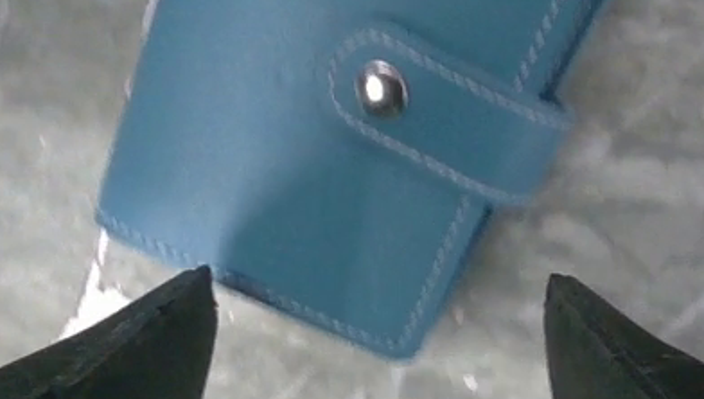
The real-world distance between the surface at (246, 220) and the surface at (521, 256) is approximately 59 mm.
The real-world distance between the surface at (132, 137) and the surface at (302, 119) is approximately 36 mm.
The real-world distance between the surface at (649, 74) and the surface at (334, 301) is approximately 77 mm.
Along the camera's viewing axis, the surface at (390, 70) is 137 mm out.
